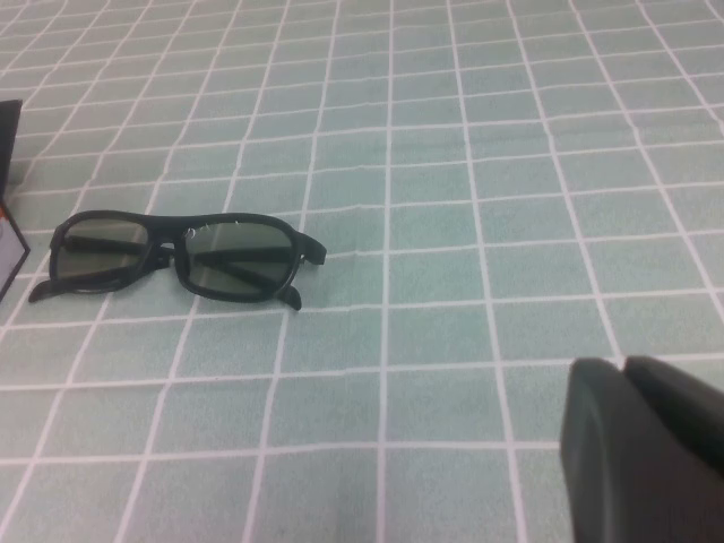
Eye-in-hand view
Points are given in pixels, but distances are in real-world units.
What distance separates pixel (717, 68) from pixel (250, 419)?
40.9 cm

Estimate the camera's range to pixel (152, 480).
27.1 cm

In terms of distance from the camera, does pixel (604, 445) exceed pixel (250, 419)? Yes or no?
No

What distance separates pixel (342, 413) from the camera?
28.5 cm

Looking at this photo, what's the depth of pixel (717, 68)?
48.1 cm

